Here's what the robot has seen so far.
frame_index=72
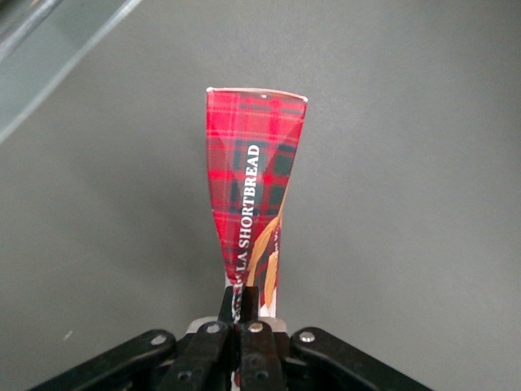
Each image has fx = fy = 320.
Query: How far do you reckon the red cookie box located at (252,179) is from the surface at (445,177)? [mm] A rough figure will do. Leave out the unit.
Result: 263
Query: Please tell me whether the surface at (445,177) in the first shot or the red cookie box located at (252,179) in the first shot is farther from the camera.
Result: surface at (445,177) in the first shot
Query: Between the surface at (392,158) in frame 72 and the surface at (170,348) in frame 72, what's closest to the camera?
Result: surface at (170,348) in frame 72
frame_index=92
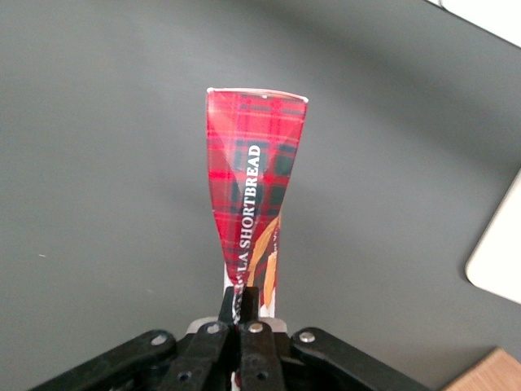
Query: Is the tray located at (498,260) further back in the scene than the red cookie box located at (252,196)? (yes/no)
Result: Yes
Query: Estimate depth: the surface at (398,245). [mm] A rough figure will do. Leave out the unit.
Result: 613
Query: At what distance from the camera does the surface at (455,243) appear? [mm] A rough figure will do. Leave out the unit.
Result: 616
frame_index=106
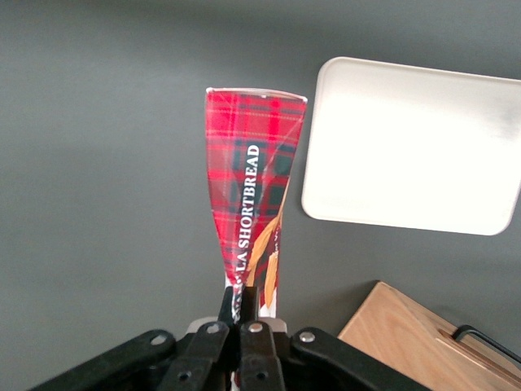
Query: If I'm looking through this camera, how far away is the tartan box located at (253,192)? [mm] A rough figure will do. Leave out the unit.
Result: 134
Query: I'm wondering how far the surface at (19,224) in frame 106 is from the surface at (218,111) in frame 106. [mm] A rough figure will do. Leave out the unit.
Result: 580
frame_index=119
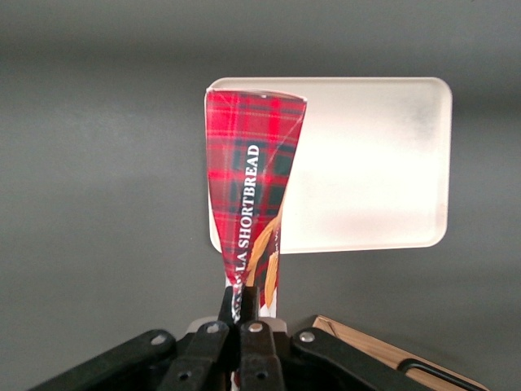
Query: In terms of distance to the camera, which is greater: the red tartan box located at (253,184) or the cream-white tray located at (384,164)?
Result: cream-white tray
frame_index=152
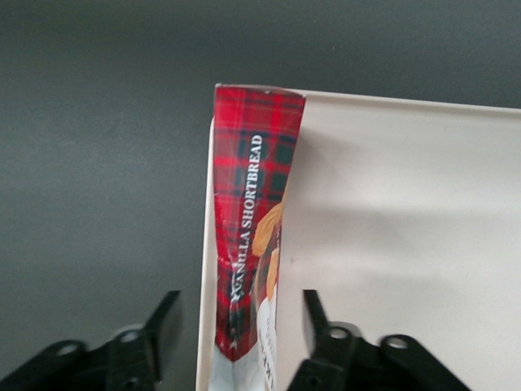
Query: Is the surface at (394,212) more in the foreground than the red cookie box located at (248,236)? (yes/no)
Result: No
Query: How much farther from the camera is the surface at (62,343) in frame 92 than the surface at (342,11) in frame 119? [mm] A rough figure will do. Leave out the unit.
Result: 180
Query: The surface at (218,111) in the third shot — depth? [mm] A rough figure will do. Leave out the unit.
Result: 135
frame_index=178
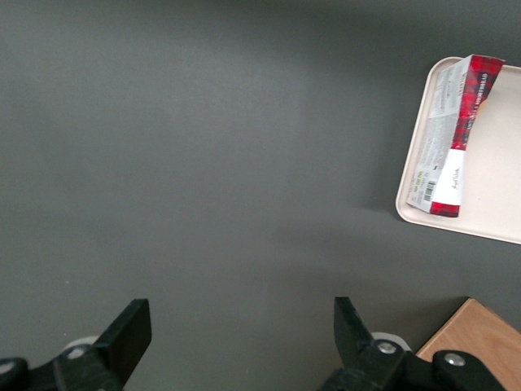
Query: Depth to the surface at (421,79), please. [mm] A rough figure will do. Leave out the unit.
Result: 494
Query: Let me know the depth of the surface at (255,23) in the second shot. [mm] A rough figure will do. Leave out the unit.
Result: 517
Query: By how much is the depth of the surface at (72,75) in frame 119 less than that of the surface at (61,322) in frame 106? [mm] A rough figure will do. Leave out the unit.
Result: 143
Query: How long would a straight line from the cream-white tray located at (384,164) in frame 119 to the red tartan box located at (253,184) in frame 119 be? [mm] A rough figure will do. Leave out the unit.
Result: 408
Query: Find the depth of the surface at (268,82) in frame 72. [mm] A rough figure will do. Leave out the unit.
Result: 296
